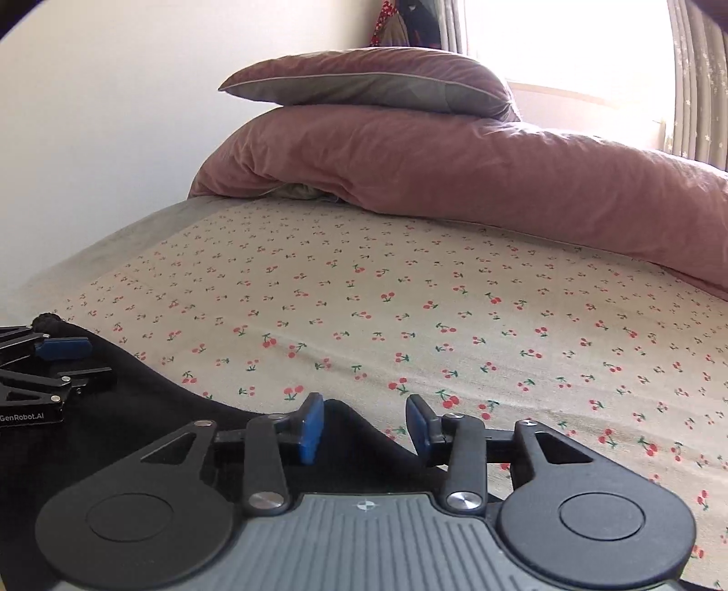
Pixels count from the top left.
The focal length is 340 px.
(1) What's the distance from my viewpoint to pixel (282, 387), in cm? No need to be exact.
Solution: Around 24 centimetres.
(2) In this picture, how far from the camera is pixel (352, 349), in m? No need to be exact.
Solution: About 0.27 metres from the camera.
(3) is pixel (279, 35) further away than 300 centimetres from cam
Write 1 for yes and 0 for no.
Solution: 0
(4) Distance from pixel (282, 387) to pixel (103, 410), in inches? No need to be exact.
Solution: It's about 5 inches.
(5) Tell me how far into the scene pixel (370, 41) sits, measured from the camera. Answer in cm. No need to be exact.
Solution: Estimated at 178 centimetres.
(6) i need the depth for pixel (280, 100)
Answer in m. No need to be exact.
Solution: I'd say 0.66 metres.
